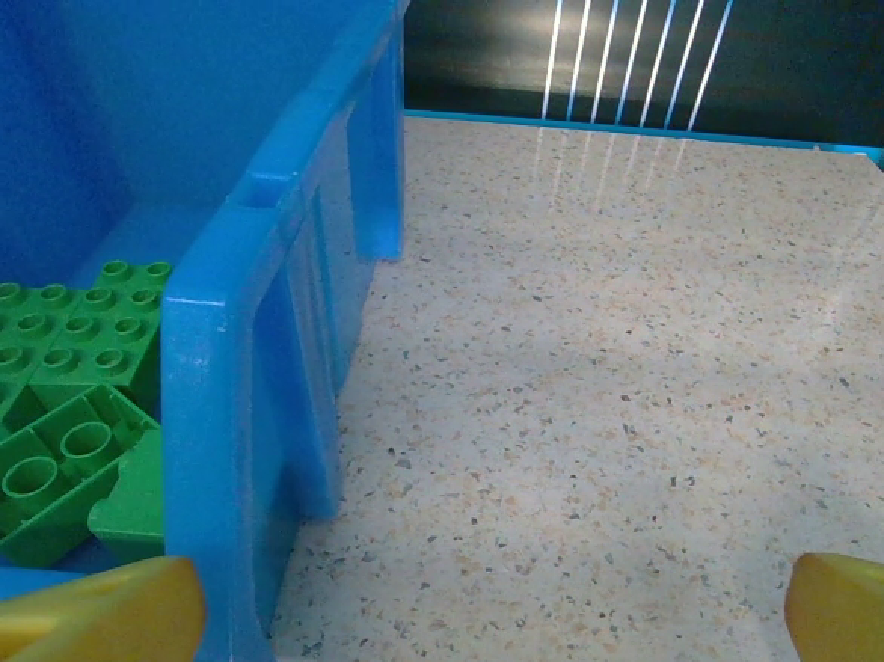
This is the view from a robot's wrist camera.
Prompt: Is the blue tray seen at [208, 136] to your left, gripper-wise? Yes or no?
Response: yes

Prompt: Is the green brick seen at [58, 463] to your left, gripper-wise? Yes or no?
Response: yes

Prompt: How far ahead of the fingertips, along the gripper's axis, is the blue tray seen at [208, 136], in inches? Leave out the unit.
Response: 8.4

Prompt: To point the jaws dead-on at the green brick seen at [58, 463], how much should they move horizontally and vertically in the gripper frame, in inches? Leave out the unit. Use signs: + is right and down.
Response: [-5.1, 1.2]

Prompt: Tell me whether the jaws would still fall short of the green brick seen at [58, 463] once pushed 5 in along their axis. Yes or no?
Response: no

